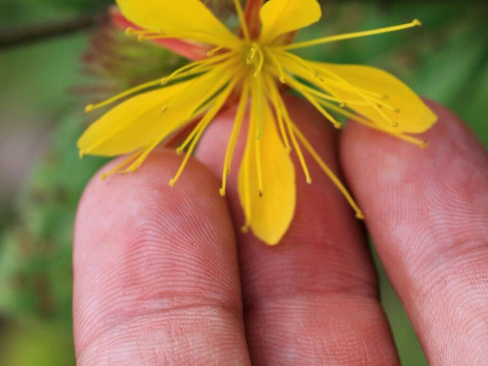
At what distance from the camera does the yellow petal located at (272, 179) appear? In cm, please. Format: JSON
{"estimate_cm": 13.7}
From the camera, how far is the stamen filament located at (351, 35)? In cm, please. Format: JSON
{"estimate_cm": 13.4}
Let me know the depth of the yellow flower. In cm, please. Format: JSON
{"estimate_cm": 14.1}
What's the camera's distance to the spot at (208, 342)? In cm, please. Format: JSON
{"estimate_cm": 13.0}
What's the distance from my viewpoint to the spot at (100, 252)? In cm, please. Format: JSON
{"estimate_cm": 13.5}
